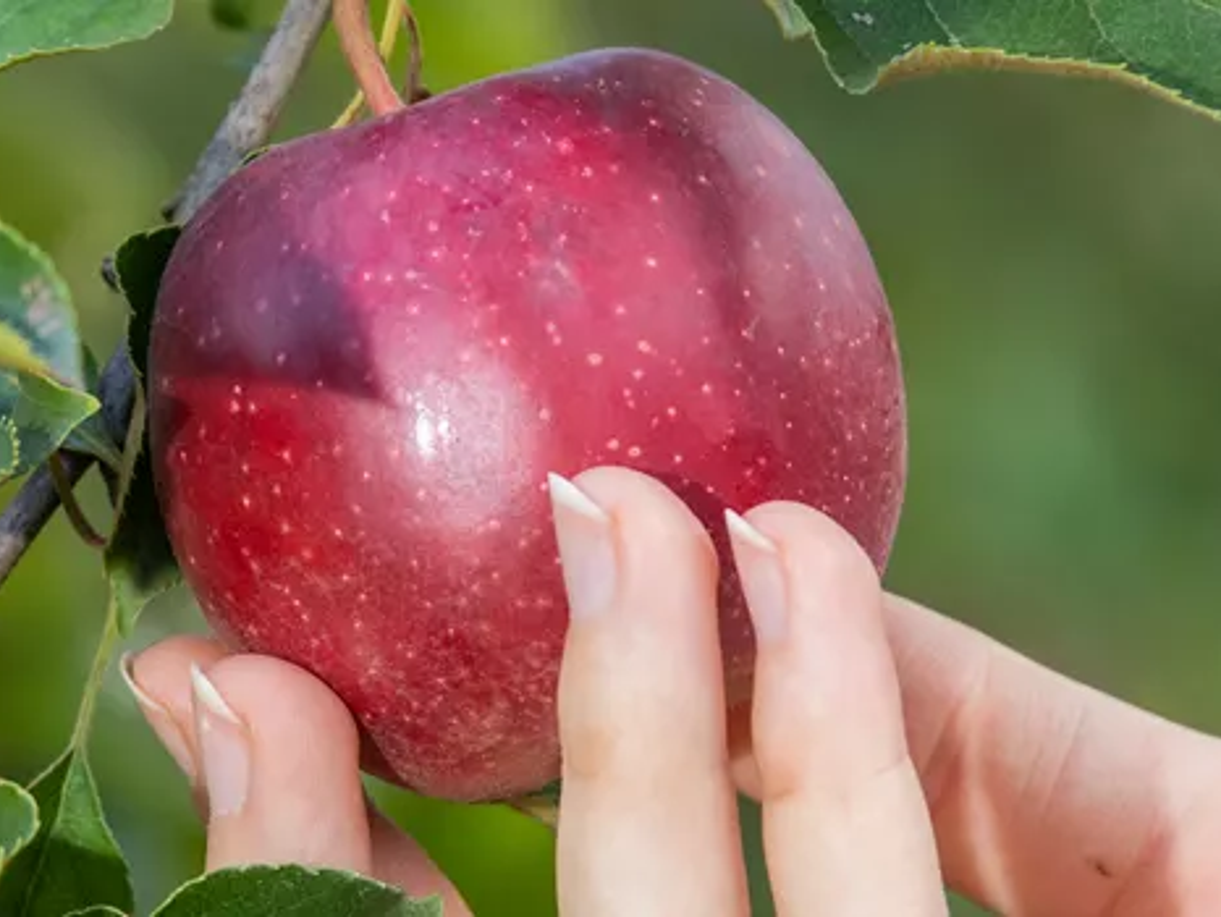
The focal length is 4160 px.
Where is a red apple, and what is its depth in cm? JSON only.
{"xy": [501, 386], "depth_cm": 41.6}
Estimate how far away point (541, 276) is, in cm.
41.8
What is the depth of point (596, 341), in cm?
41.8
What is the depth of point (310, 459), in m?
0.424
